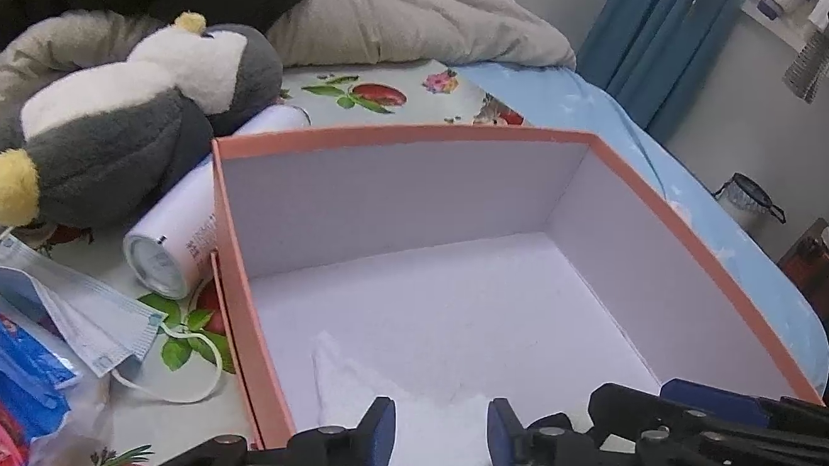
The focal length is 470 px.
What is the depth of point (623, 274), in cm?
37.9
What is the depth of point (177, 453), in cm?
22.8
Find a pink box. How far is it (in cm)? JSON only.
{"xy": [515, 264], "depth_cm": 40.7}
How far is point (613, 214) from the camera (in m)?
0.374
